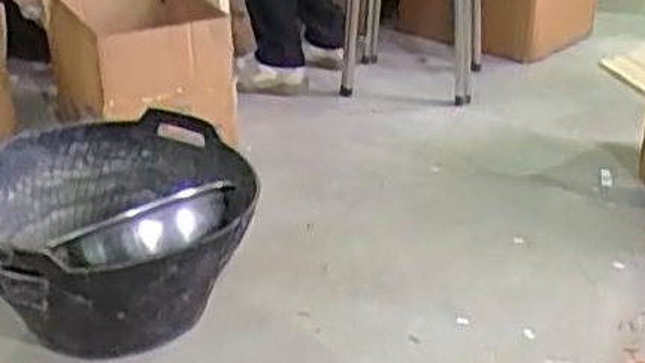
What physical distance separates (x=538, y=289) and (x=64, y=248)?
0.750 m

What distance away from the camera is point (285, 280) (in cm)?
145.7

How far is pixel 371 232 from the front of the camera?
65.40 inches

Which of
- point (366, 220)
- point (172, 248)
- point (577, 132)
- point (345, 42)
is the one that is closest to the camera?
point (172, 248)

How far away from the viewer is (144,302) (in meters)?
1.173

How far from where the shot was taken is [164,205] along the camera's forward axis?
1.123 meters

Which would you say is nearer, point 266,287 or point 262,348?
point 262,348

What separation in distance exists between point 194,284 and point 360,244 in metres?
0.433

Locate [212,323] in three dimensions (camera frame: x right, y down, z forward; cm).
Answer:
(-16.9, 21.8, 134.2)

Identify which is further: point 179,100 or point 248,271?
point 179,100

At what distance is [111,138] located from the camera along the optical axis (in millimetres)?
1460

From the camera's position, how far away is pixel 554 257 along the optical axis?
147.7cm

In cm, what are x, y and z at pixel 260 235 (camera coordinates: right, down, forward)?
(-10.8, 9.4, 152.3)

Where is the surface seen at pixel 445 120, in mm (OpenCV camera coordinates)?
(287, -143, 2014)

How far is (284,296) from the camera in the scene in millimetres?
1416

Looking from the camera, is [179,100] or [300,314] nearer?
[300,314]

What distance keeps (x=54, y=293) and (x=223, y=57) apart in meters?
0.762

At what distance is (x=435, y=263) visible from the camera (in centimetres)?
150.6

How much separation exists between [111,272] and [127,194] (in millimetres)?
370

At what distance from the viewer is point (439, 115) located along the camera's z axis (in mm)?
2042

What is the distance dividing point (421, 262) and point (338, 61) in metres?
0.959

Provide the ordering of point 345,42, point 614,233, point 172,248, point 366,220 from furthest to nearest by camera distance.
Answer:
point 345,42
point 366,220
point 614,233
point 172,248

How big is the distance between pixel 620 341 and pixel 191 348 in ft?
2.077
